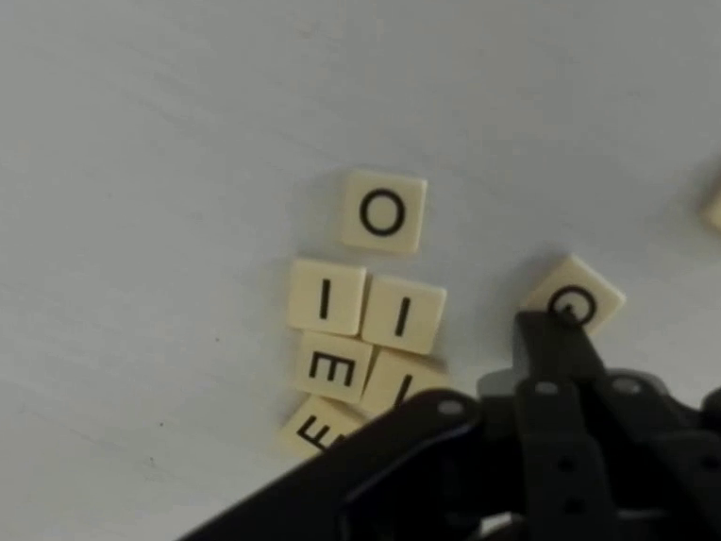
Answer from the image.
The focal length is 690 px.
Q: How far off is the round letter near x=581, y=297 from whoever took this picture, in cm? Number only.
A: 16.5
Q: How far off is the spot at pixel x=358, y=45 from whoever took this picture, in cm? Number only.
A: 15.1
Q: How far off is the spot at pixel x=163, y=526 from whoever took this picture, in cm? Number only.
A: 21.4
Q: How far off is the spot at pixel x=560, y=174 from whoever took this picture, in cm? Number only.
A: 15.5
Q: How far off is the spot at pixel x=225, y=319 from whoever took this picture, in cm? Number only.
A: 18.3
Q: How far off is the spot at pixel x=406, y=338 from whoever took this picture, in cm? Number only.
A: 17.3
